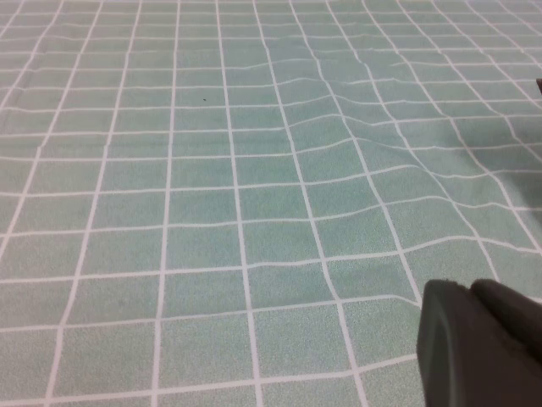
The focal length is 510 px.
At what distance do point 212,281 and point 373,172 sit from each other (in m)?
0.15

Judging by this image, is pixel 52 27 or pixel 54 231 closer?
pixel 54 231

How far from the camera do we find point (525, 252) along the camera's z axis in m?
0.31

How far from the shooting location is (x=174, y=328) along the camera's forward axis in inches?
10.55

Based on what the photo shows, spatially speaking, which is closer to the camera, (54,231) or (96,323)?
(96,323)

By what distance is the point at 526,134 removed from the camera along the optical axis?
16.53 inches

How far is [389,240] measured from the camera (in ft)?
1.05

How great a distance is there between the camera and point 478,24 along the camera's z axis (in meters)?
0.61

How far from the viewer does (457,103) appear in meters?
0.46

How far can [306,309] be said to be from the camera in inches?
10.96

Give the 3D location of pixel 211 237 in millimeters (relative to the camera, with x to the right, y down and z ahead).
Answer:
(-36, 17, 322)

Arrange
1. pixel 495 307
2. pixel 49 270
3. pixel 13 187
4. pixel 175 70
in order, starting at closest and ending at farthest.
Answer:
1. pixel 495 307
2. pixel 49 270
3. pixel 13 187
4. pixel 175 70

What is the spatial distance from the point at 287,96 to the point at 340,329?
0.872 ft

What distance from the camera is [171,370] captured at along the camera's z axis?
9.80 inches

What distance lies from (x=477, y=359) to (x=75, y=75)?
500 millimetres

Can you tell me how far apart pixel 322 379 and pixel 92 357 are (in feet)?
0.37

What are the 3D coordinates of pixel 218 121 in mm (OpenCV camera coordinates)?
(-43, -76, 435)

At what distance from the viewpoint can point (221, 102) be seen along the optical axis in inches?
18.19

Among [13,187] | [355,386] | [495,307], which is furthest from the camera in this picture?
[13,187]

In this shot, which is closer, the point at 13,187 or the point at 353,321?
the point at 353,321

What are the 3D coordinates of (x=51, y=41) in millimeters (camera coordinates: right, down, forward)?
(-237, -184, 564)

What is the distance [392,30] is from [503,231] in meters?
0.35

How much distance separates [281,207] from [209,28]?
33.9 centimetres
